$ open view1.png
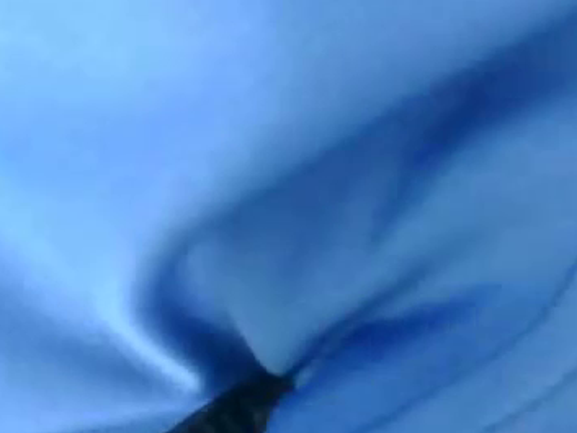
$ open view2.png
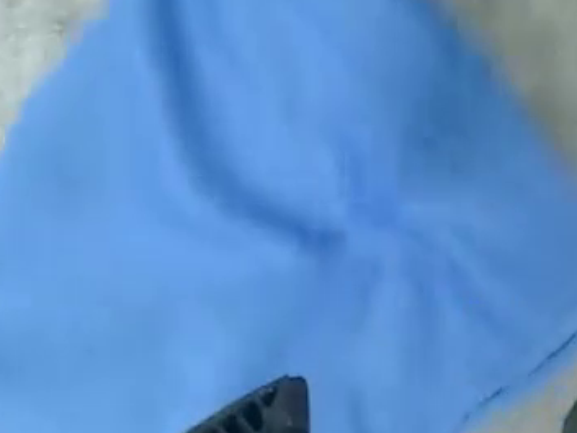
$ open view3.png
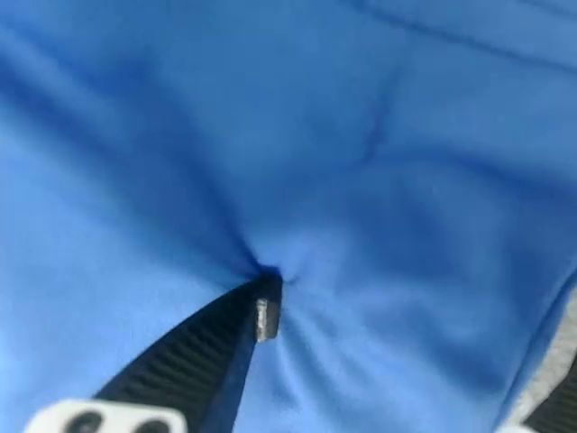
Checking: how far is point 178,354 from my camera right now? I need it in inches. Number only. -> 3.6
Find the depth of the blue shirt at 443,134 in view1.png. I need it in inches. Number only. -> 3.8
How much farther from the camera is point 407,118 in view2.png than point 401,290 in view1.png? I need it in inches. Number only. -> 3.6
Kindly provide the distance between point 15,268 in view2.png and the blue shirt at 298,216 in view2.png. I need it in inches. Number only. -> 3.3
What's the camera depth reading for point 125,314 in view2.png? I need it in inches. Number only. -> 8.7
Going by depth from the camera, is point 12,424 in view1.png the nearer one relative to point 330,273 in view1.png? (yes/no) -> no
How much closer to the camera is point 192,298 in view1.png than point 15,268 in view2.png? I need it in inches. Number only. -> 4.2
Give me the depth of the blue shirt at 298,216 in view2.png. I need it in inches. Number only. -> 8.2
